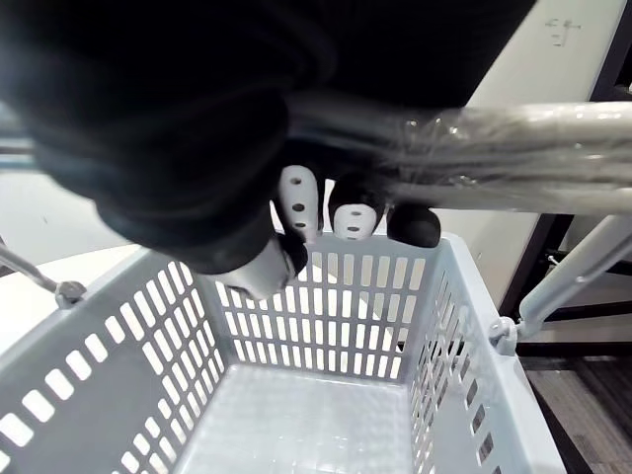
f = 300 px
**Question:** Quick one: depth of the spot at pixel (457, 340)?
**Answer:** 7.5 in.

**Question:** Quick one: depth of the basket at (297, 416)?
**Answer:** 12.7 in.

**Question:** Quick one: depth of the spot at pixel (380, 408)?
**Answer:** 12.7 in.

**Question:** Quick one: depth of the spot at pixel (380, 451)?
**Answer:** 11.5 in.

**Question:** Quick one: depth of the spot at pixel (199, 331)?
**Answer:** 12.4 in.

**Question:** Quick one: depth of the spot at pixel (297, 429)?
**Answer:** 12.2 in.

